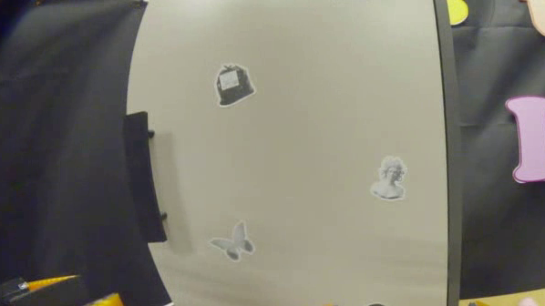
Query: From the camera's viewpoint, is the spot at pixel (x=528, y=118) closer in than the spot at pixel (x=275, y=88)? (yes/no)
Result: no
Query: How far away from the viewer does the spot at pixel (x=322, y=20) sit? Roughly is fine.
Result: 32 cm
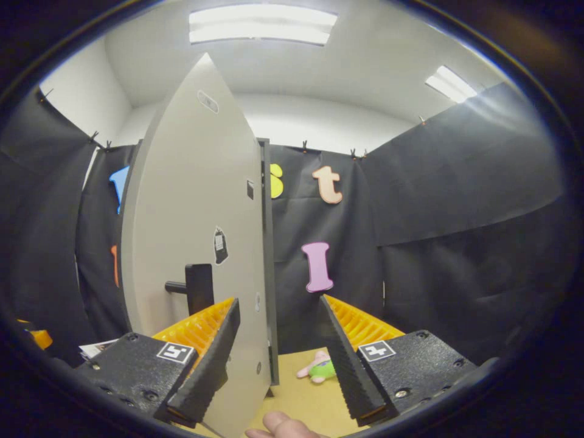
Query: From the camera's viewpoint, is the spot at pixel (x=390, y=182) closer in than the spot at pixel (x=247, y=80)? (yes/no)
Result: yes
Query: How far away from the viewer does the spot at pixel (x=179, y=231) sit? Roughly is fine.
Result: 17 cm
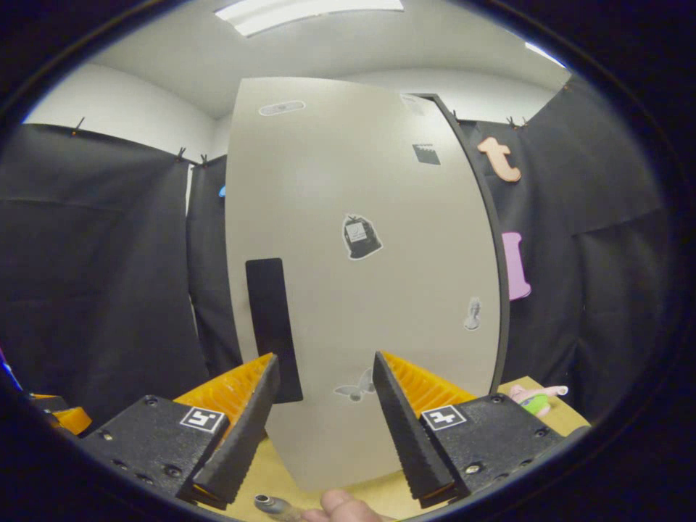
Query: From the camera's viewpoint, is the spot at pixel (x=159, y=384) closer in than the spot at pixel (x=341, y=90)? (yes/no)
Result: no
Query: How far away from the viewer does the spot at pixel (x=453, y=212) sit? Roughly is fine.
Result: 33 cm
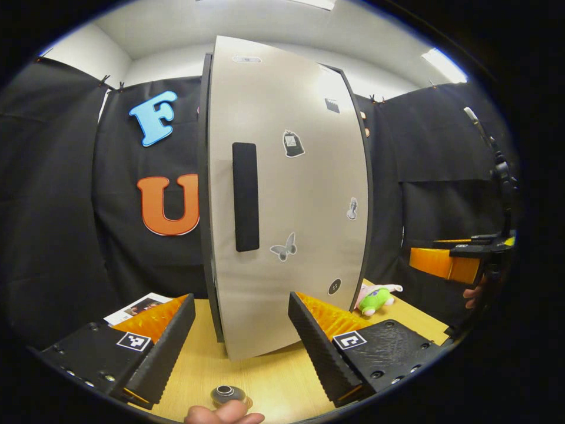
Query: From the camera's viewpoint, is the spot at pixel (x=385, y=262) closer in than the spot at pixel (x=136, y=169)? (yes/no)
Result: no
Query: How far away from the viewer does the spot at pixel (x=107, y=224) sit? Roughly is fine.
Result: 55 cm
